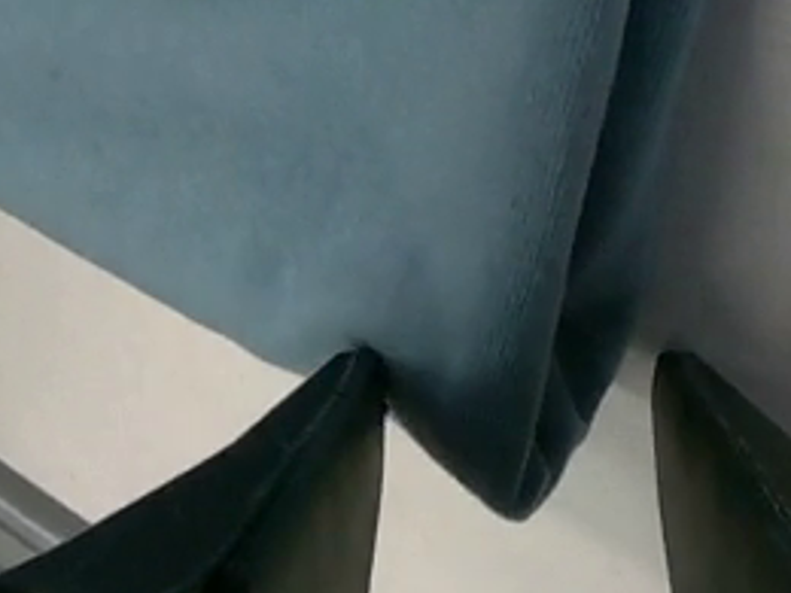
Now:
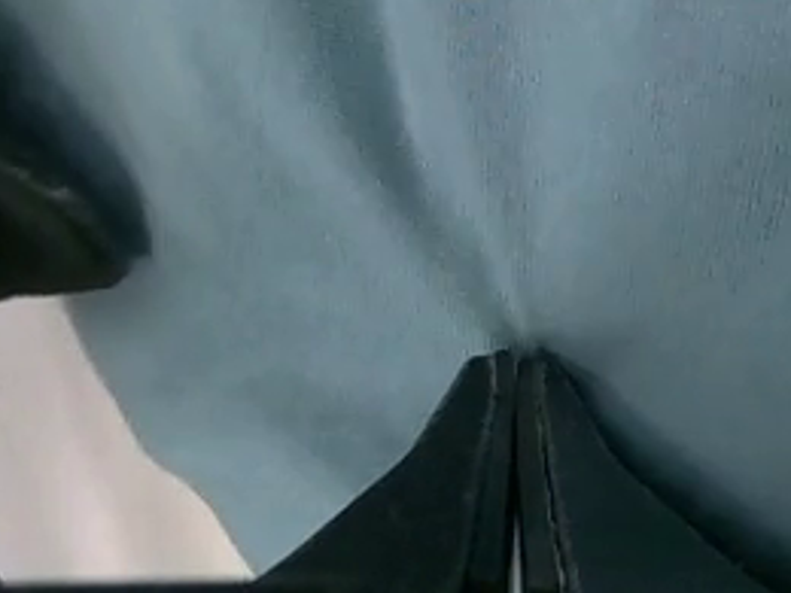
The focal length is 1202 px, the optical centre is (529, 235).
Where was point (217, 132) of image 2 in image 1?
out of view
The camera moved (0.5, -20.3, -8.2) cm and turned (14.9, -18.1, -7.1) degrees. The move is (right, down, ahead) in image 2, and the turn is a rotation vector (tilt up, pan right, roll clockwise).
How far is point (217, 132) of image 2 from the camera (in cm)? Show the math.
Match in image 1: out of view, so can't triangulate
Depth ≈ 17.4 cm
